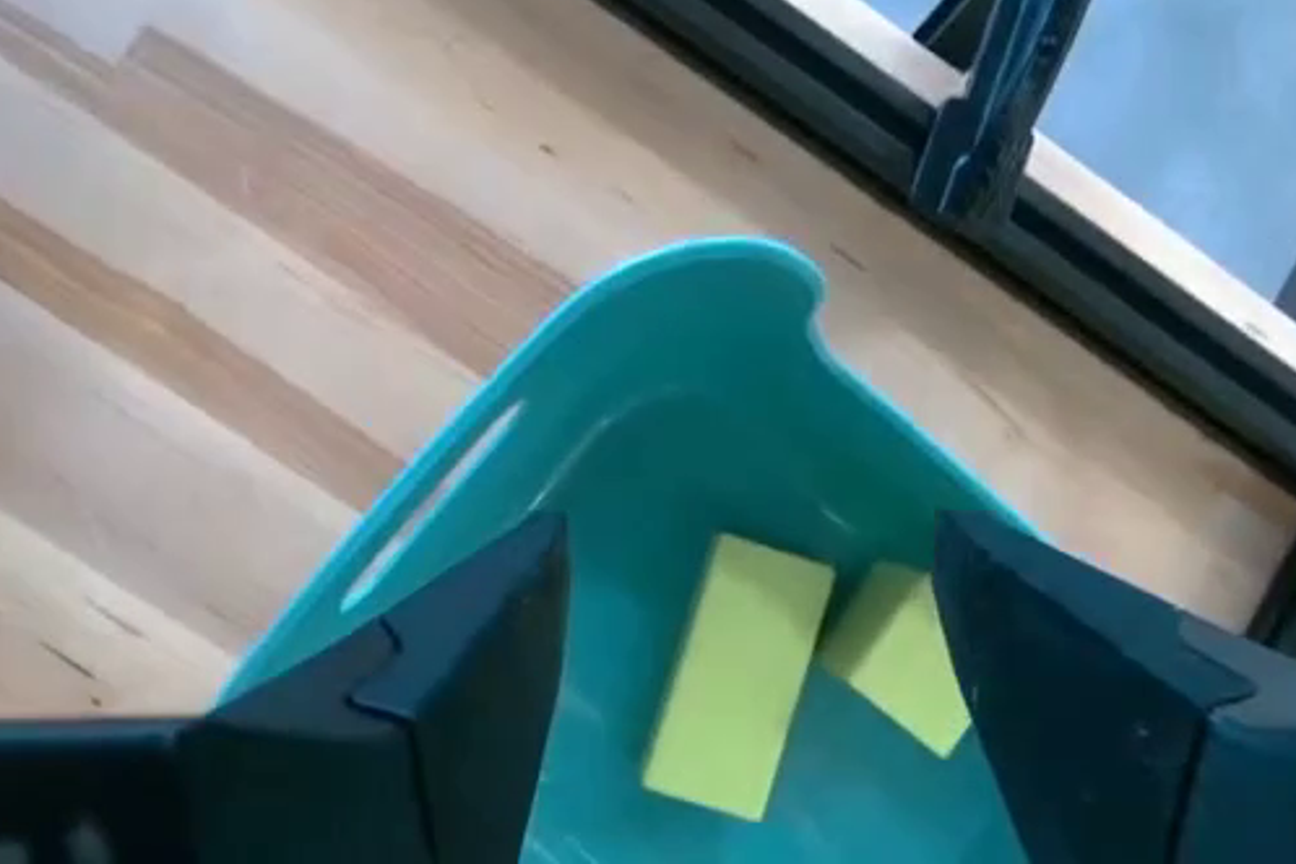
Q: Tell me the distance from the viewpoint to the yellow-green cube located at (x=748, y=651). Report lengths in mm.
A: 198mm
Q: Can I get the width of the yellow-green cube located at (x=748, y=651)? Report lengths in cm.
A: 2.9cm
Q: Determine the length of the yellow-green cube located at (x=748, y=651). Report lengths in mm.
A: 60mm
